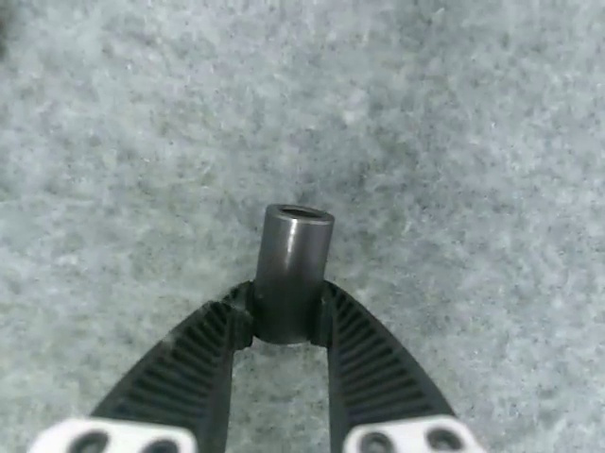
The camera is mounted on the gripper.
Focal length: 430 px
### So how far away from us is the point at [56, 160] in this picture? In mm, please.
Approximately 127 millimetres.

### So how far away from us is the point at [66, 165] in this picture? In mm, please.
Approximately 127 millimetres.

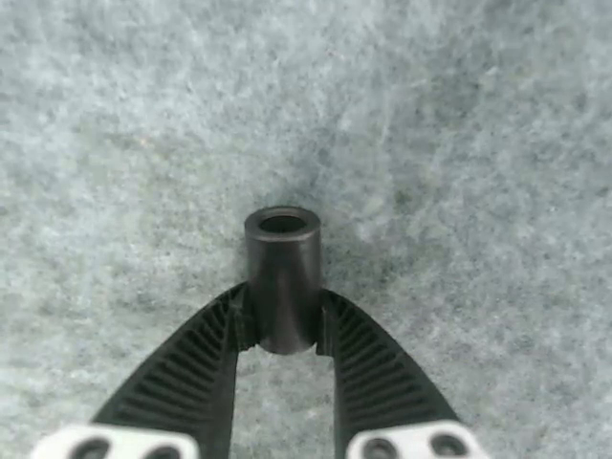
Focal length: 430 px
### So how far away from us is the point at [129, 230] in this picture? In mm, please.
Approximately 119 millimetres.

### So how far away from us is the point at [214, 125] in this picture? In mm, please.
Approximately 112 millimetres.

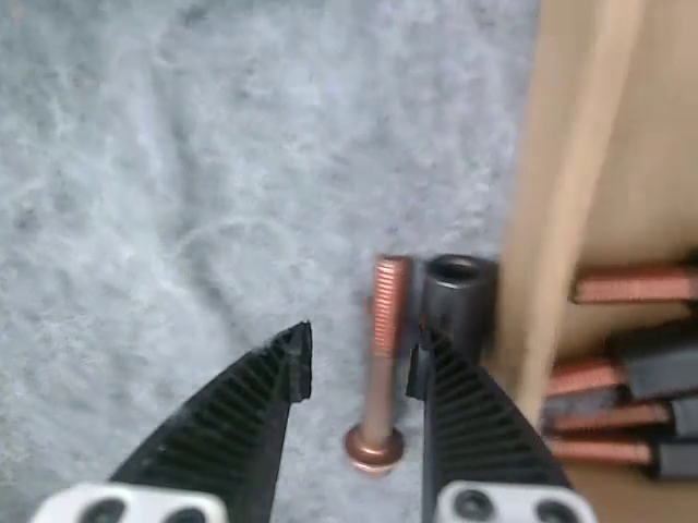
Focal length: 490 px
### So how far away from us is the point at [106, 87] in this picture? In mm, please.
Approximately 122 millimetres.

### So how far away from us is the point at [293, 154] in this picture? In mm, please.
Approximately 129 millimetres.

